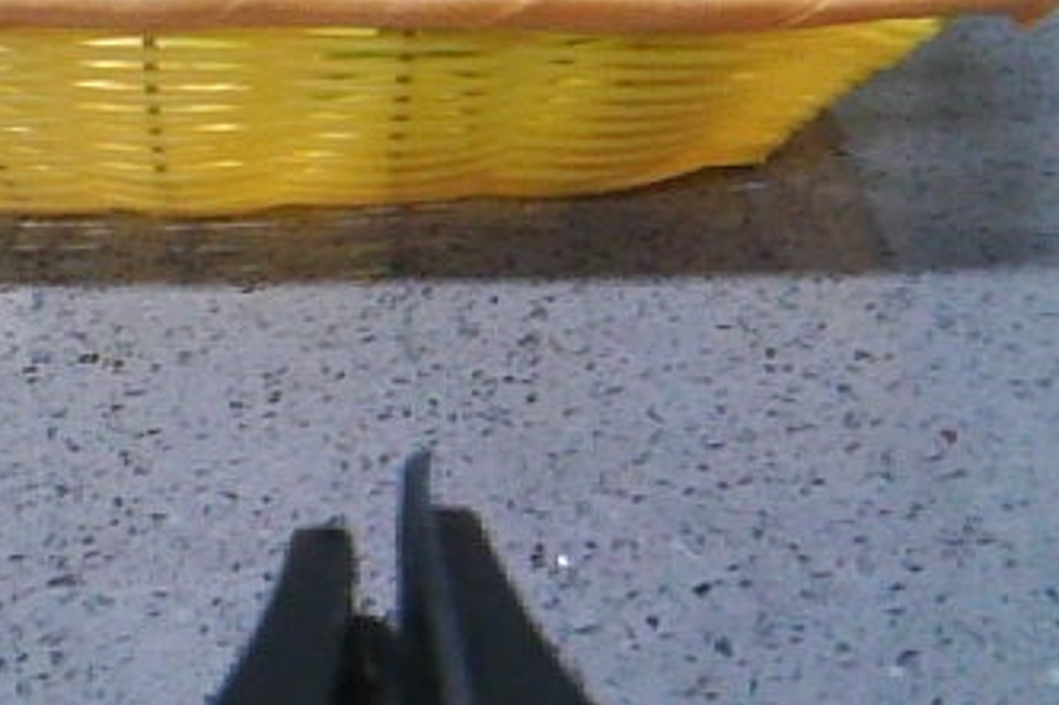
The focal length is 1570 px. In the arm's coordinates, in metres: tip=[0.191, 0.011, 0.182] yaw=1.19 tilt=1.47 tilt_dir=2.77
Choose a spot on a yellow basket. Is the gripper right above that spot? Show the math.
Yellow basket: pixel (119, 81)
Going straight down, the gripper lands: below the image
Error right in the image ≈ -0.052 m
Error up in the image ≈ 0.183 m
Image right, in the arm's axes = (cos(yaw), sin(yaw)) = (cos(1.19), sin(1.19)) = (0.372, 0.928)
Image up, in the arm's axes = (-sin(yaw), cos(yaw)) = (-0.928, 0.372)
Move = error right * image right + error up * image up = -0.052 * (0.372, 0.928) + 0.183 * (-0.928, 0.372) = (-0.189, 0.020) m
New position = tip + move = (0.191, 0.011) + (-0.189, 0.020) = (0.002, 0.031) m
Distance to move = sqrt((-0.189)^2 + 0.020^2) = 0.190 m
Lined up (within 0.02 m)? 0.190 >= 0.02, so no
